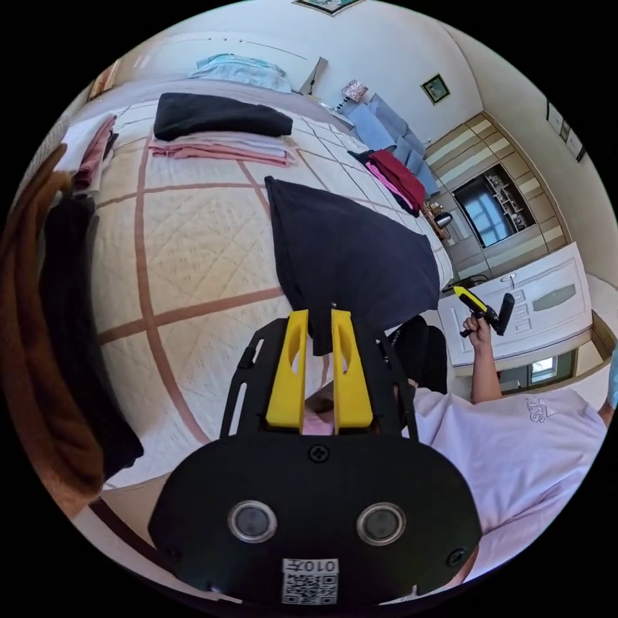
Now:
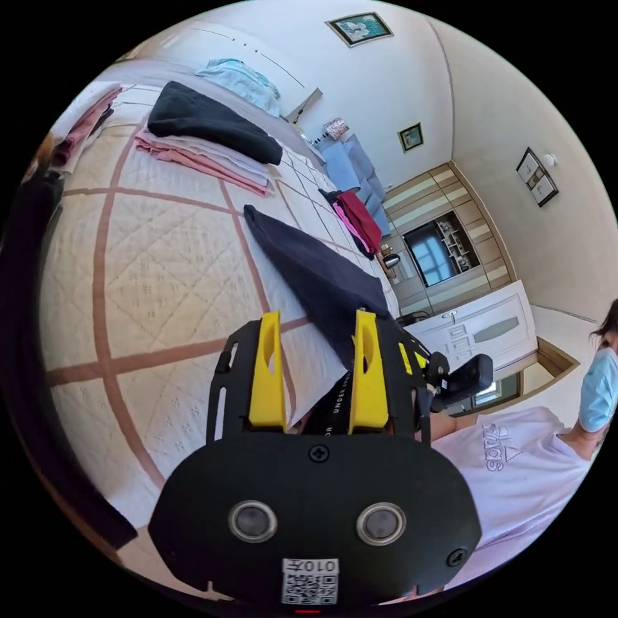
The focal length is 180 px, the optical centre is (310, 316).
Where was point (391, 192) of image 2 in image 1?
[432, 147]
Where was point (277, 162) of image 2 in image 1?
[290, 133]
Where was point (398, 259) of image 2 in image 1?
[450, 217]
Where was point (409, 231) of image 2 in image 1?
[458, 187]
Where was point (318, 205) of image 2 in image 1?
[348, 166]
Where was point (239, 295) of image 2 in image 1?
[266, 255]
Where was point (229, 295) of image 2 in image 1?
[256, 256]
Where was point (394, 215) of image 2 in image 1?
[439, 171]
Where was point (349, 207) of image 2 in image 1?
[384, 165]
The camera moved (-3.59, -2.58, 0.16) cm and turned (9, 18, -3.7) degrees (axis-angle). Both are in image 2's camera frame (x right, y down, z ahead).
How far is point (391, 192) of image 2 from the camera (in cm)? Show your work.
In image 1: (432, 147)
Lens distortion: too large to triangulate
Depth ≈ 324.6 cm
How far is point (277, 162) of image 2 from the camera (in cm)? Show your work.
In image 1: (290, 133)
Lens distortion: too large to triangulate
Depth ≈ 25.2 cm
